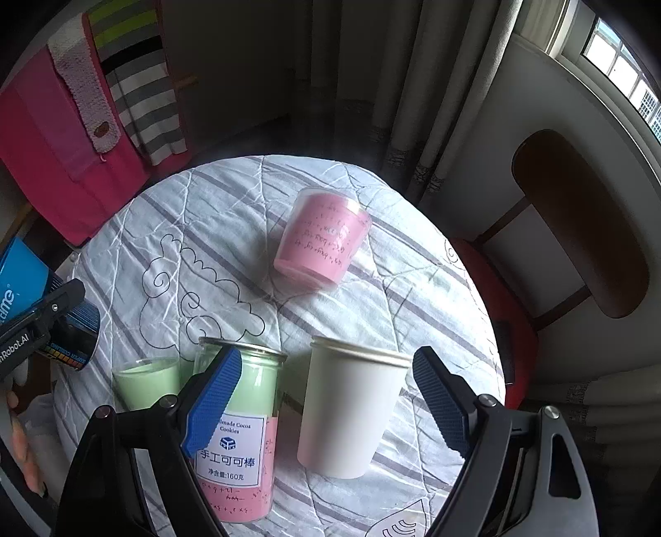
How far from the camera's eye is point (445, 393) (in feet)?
0.260

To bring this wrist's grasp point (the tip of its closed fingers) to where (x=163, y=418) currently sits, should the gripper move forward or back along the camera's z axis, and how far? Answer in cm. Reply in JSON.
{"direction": "back", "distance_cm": 6.7}

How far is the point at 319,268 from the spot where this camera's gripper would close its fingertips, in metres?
0.071

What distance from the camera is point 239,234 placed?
0.242 meters

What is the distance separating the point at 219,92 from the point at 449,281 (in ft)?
4.018

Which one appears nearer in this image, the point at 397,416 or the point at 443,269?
the point at 397,416

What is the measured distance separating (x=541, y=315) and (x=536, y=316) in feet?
0.064

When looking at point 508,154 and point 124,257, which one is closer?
point 124,257

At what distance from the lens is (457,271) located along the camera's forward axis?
239 mm

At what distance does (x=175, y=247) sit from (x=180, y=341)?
10.1cm

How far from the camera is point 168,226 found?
247 millimetres

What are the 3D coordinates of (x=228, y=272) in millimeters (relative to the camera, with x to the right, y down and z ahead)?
(-91, -10, 228)

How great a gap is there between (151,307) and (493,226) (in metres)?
0.728

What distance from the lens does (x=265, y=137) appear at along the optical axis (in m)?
1.186

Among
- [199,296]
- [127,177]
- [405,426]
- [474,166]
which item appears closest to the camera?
[405,426]

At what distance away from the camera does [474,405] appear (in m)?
0.068

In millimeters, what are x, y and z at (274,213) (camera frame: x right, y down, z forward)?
(-53, -71, 251)

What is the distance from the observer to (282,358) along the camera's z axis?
0.562 ft

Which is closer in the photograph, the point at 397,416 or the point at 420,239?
the point at 397,416

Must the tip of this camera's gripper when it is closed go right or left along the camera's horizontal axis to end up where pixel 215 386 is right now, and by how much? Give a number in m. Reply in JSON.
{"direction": "left", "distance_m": 0.045}

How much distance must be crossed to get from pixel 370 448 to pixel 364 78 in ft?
2.915

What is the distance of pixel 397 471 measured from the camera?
16.7 cm

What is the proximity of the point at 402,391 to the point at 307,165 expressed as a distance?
0.261 m

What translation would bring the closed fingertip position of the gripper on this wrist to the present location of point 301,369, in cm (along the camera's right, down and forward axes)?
(-2.1, 3.5, 7.1)

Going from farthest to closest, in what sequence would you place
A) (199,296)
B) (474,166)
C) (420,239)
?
1. (474,166)
2. (420,239)
3. (199,296)

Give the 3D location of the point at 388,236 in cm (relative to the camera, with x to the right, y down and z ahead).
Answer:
(6.1, -4.6, 24.4)

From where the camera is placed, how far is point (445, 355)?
0.675 ft
